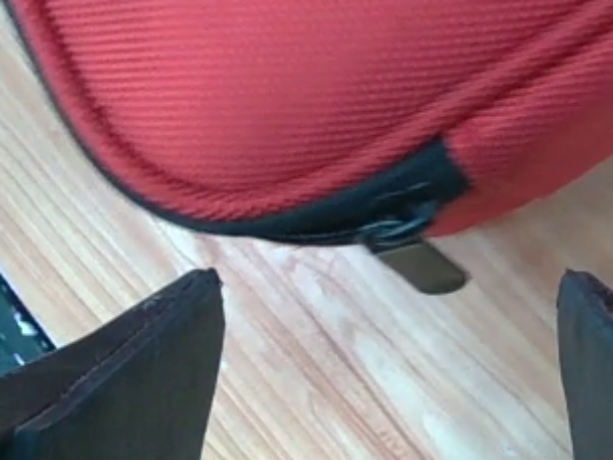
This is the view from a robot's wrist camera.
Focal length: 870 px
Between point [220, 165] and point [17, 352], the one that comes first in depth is point [220, 165].
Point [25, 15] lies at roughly 0.151 m from the camera.
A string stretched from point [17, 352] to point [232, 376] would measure 0.073 m.
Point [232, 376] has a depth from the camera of 0.250 m.
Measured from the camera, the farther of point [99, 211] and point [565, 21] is point [99, 211].
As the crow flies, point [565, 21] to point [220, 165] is 0.058 m.
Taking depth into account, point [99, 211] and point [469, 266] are 0.113 m apart.
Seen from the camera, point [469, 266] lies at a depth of 0.221 m.
